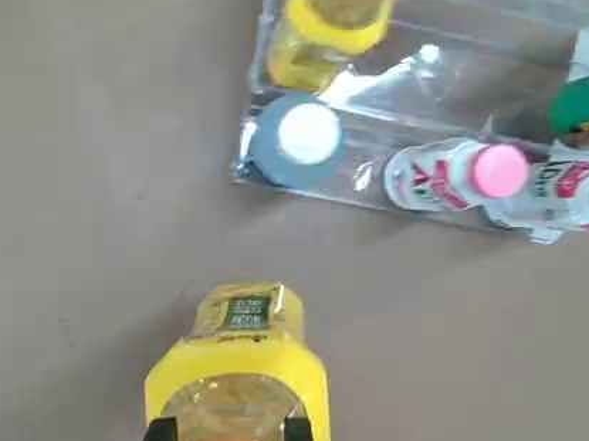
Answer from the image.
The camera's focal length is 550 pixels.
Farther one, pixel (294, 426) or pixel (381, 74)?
pixel (381, 74)
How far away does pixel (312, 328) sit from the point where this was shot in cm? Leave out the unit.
60.0
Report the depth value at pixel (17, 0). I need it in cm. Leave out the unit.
54.2
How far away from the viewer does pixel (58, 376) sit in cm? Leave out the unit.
56.5
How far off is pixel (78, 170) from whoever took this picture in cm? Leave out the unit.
55.8
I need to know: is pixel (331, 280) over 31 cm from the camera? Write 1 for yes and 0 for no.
1
